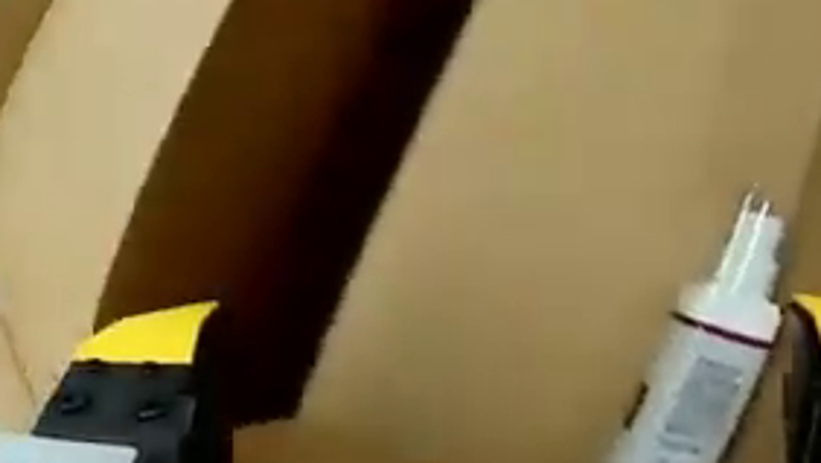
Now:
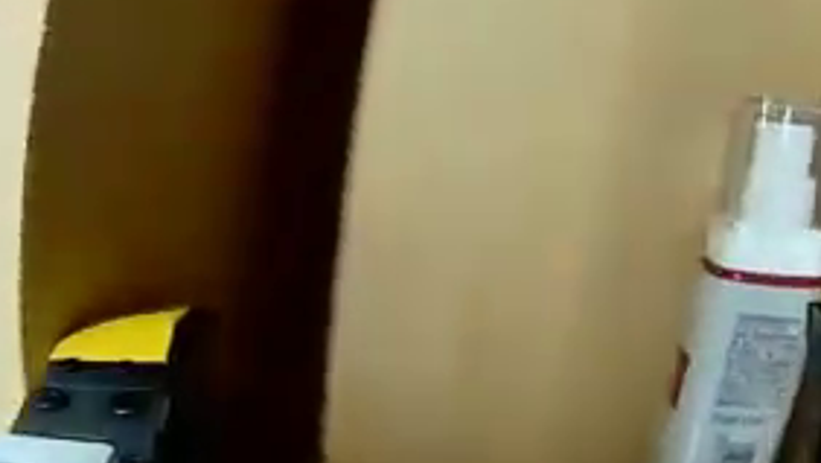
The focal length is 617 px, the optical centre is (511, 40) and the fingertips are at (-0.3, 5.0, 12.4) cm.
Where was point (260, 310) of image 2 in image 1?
[277, 284]
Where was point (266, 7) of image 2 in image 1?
[369, 33]
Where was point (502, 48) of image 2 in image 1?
[546, 111]
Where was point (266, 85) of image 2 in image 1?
[350, 96]
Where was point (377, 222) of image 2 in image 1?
[406, 233]
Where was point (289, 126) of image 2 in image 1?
[356, 135]
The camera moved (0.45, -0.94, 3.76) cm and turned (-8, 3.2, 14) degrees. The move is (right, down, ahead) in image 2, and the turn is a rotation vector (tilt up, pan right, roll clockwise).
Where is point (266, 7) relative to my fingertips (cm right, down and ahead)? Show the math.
Match in image 1: (369, 33)
Lens distortion: too large to triangulate
Depth by eye ≈ 13.5 cm
Right of the camera ≈ -5.7 cm
Down from the camera ≈ -0.8 cm
Offset = (right, down, depth) − fingertips = (-5.7, -0.8, 13.5) − (-0.3, 5.0, 12.4) = (-5.4, -5.8, 1.1) cm
Would the fingertips close on that exact spot? no
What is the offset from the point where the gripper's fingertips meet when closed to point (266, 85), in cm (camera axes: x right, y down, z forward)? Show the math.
Match in image 1: (350, 96)
Lens distortion: too large to triangulate
Depth by eye ≈ 13.8 cm
Right of the camera ≈ -5.8 cm
Down from the camera ≈ 1.1 cm
Offset = (right, down, depth) − fingertips = (-5.8, 1.1, 13.8) − (-0.3, 5.0, 12.4) = (-5.5, -3.9, 1.4) cm
Would the fingertips close on that exact spot? no
